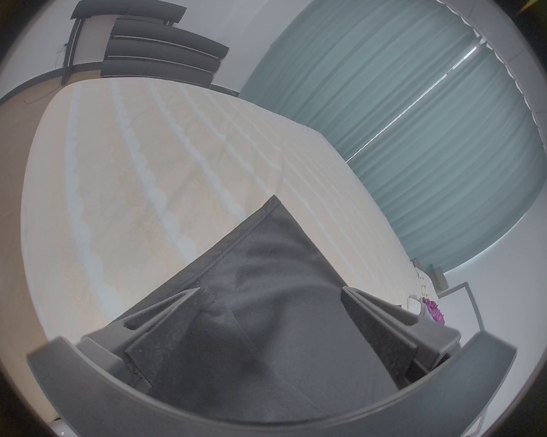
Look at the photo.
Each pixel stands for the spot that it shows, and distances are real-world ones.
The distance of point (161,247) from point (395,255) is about 91.6 cm.
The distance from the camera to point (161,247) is 11.1 cm.
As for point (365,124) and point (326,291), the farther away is point (365,124).
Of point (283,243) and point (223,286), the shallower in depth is point (223,286).
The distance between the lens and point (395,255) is 64.7 cm.
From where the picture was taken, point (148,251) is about 10.3 cm away.
